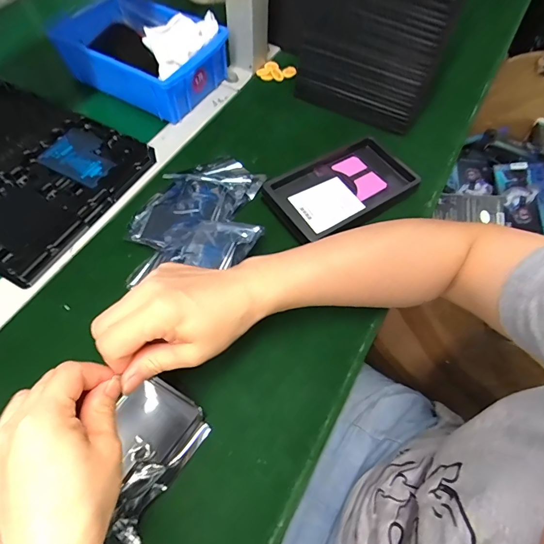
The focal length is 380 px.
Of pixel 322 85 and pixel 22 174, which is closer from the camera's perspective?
pixel 22 174

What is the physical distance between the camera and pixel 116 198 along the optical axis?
42.7 centimetres

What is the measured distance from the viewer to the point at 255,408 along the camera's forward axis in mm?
318

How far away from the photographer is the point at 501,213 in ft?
2.349

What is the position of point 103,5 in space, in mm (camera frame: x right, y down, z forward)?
(-230, -363, 517)

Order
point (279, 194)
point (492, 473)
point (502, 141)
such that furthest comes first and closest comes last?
point (502, 141) → point (279, 194) → point (492, 473)

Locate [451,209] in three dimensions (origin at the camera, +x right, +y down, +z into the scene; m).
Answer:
(0.343, -0.119, 0.725)

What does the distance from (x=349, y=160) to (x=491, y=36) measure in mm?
210

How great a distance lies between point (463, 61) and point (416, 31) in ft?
0.744

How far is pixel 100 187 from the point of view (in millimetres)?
427

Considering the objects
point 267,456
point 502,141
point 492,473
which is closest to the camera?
point 492,473

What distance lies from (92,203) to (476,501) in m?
0.432

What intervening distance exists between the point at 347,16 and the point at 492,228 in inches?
11.90

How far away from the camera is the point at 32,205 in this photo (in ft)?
1.369

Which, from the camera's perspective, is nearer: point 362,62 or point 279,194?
point 279,194

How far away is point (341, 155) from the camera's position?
18.15 inches

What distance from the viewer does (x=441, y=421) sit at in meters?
0.506

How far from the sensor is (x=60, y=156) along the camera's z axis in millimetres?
458

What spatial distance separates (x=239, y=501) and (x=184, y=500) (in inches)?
1.62

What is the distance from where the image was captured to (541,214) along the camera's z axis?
2.313 ft

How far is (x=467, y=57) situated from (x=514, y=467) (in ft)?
1.755

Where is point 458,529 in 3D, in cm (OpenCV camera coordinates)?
(12.1, 16.7, 24.6)
